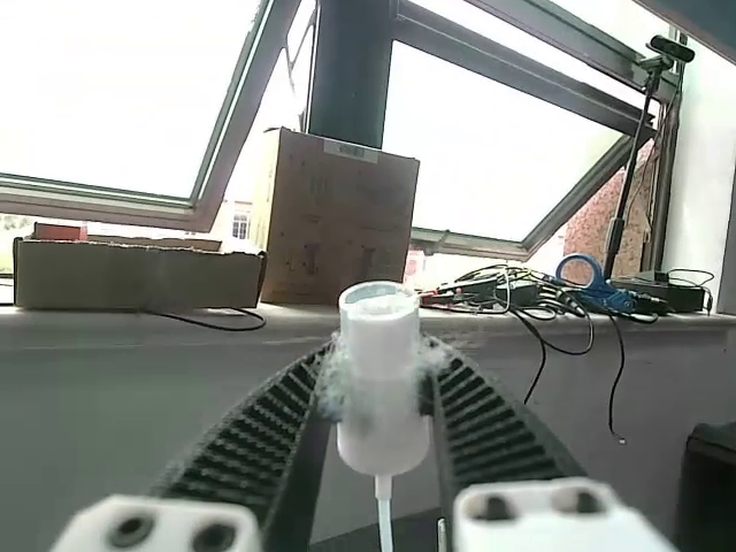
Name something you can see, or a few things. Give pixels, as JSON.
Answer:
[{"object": "white cap", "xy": [378, 392]}]

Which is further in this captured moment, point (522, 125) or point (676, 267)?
point (676, 267)

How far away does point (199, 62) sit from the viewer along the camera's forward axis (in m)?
0.913

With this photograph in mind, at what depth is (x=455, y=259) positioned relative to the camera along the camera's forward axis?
176.1cm

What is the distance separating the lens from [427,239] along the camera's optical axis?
5.453ft

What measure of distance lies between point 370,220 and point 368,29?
1.057 ft

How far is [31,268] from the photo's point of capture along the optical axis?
40.7 cm

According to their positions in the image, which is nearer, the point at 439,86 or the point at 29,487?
the point at 29,487

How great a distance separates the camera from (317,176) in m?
0.642

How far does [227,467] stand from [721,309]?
5.299ft

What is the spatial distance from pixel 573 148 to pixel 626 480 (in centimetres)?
97.7

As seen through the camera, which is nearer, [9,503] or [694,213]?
[9,503]

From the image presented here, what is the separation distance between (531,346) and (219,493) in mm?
777

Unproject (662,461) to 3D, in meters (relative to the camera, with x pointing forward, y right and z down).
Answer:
(1.132, 0.642, 0.405)

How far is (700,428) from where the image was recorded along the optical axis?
4.238ft

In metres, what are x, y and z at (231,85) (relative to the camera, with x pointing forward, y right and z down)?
(0.946, -0.247, -0.345)

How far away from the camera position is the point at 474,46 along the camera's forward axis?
115.4cm

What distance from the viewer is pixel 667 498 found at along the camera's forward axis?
1.162 metres
